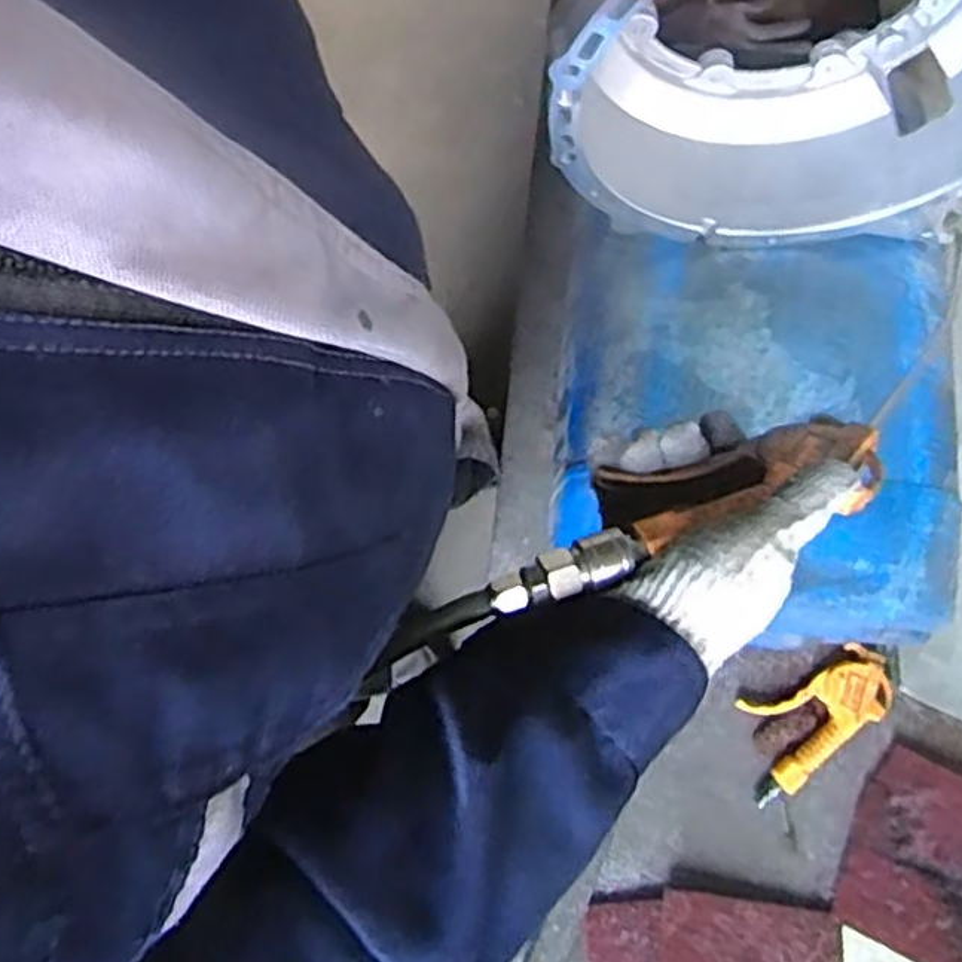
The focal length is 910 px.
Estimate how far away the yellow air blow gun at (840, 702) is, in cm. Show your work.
Edges: (882, 654), (761, 808)
Actual size ~ 17.0 cm
Size in the image = sqrt((882 - 761)**2 + (808 - 654)**2) = 196 px
Distance from the camera = focal length * actual size / size in the image = 910 * 17.0 / 196 = 78.9 cm
